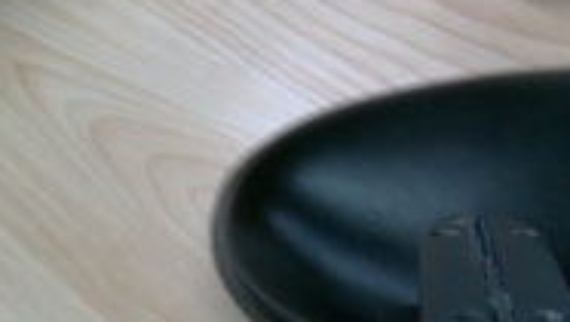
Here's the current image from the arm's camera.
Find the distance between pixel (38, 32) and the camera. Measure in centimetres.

28.5

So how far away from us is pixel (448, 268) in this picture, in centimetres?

8.9

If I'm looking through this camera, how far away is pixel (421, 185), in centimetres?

13.9

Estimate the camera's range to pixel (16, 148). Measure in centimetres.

25.9

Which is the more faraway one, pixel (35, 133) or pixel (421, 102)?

pixel (35, 133)

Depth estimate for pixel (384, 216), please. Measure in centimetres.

14.1

